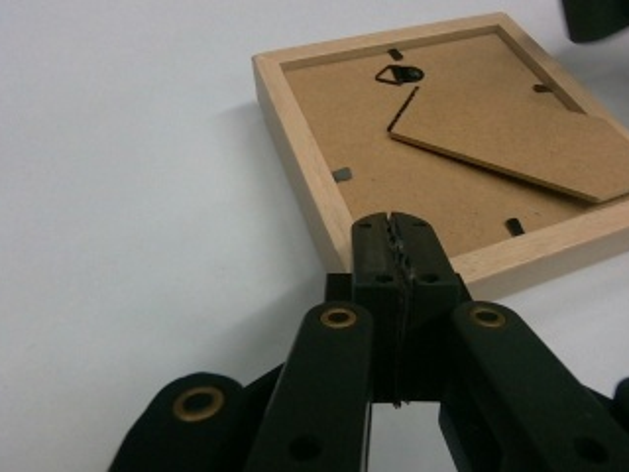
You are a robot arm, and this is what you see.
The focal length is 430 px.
Judging by eye, the point at (519, 297) is 15 centimeters from the camera.
The point at (171, 372) has a depth from the camera of 14 centimeters.
The point at (209, 315) lies at a distance from the point at (519, 297) of about 11 centimeters.
A string stretched from the point at (400, 453) to the point at (401, 168) would measure 9 centimeters.
A straight line from the point at (171, 372) to the point at (541, 174) would be 13 centimeters long.
The picture puts the point at (209, 315) at a depth of 15 centimeters.
The depth of the point at (400, 453) is 12 centimeters.
